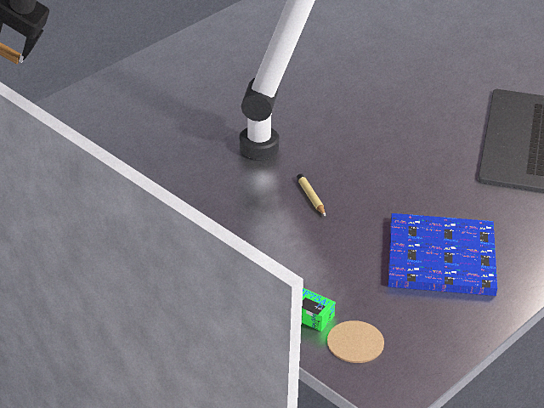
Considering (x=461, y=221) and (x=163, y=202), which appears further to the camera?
(x=461, y=221)

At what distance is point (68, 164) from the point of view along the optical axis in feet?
5.756

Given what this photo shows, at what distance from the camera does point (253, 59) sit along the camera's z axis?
2.868 metres

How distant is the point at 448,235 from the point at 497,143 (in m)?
0.347

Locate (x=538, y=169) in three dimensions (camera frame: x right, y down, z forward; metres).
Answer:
(0.553, -0.071, 2.533)

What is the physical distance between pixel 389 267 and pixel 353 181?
11.42 inches

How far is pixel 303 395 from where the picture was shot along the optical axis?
3166mm

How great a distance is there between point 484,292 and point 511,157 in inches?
16.70

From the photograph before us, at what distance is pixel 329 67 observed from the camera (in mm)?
2845

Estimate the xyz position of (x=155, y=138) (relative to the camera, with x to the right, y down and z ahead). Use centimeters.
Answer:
(-24.9, -13.9, 261.4)

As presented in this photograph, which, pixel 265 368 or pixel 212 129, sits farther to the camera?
pixel 212 129

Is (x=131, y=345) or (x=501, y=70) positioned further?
(x=501, y=70)

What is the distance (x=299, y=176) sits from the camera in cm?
249.6

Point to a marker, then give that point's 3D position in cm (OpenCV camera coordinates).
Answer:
(310,193), at (7.8, -2.1, 245.4)

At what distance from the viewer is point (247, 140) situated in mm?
2556

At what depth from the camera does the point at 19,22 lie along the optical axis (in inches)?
94.61

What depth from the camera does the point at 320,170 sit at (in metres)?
2.539

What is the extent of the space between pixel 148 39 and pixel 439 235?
2.392 m
